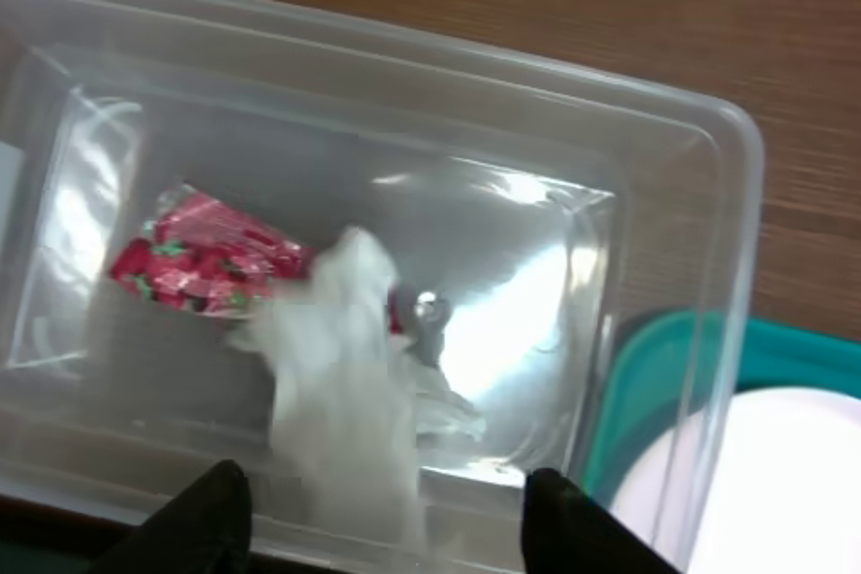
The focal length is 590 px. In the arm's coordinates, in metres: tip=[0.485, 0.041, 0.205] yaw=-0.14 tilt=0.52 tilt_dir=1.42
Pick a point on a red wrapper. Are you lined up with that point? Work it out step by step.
Red wrapper: at (201, 260)
Going straight down, the gripper lands at: (385, 390)
Gap right in the picture: about -0.080 m
Gap up in the picture: about 0.053 m
Picture right, in the arm's axes = (cos(yaw), sin(yaw)) = (cos(-0.14), sin(-0.14)) = (0.990, -0.140)
Picture up, in the arm's axes = (-sin(yaw), cos(yaw)) = (0.140, 0.990)
Move = gap right * picture right + gap up * picture up = -0.080 * (0.990, -0.140) + 0.053 * (0.140, 0.990) = (-0.072, 0.064) m
Target = tip + move = (0.485, 0.041) + (-0.072, 0.064) = (0.413, 0.105) m
Length of the move = sqrt((-0.072)^2 + 0.064^2) = 0.096 m
Lined up (within 0.02 m)? 0.096 >= 0.02, so no
